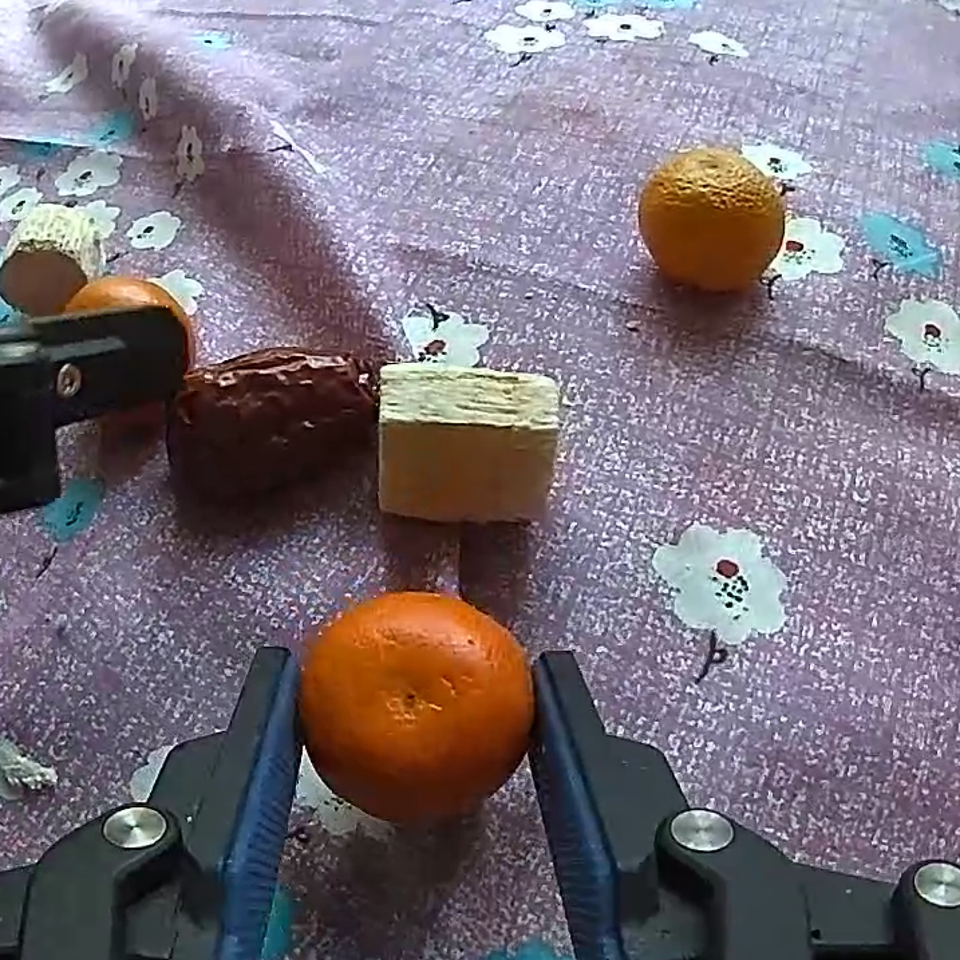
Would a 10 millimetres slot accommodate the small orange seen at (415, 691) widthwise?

No

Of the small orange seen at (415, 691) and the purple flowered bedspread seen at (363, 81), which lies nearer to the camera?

small orange

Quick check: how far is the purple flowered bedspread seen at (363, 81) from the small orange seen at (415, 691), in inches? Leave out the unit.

8.4

